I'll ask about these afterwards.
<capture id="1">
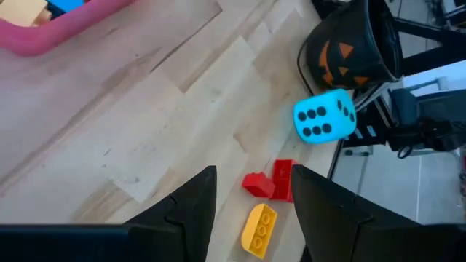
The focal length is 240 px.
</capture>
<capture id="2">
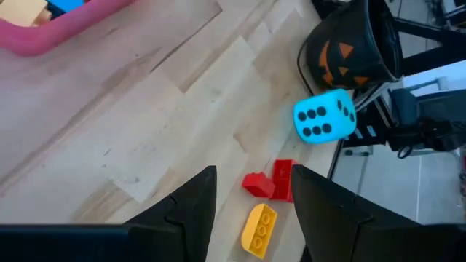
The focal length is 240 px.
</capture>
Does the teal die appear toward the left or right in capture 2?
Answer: right
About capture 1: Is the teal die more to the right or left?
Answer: right
